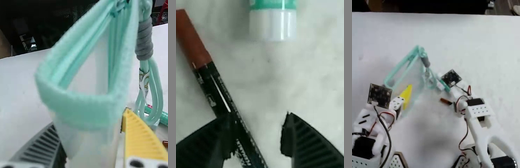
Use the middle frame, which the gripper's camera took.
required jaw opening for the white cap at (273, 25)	0.5 inches
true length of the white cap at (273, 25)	0.8 inches
